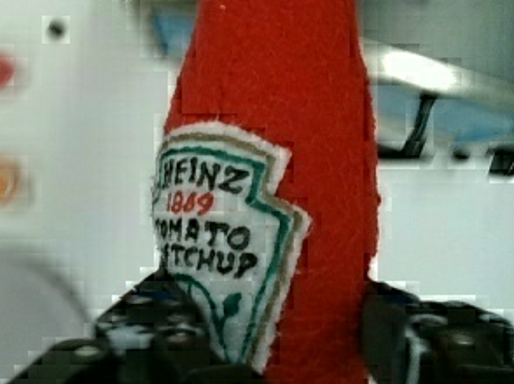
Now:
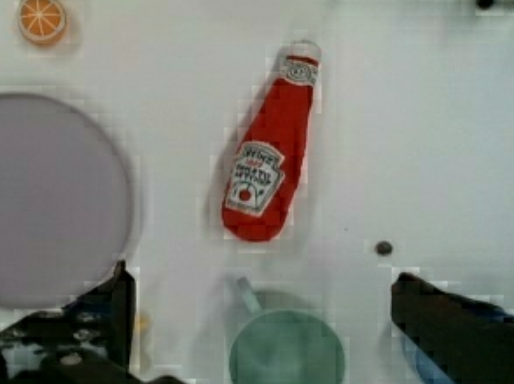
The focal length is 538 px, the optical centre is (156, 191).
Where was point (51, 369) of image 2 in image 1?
on the gripper
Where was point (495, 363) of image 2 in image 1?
on the gripper
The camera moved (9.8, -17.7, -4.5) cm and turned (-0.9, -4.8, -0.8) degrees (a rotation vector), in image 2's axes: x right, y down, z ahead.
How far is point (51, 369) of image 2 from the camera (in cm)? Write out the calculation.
Match in image 1: it moves with the camera, so can't triangulate
Estimated depth ~ 10.0 cm
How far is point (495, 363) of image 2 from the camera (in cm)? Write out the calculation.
Match in image 1: it moves with the camera, so can't triangulate
Estimated depth ~ 12.0 cm
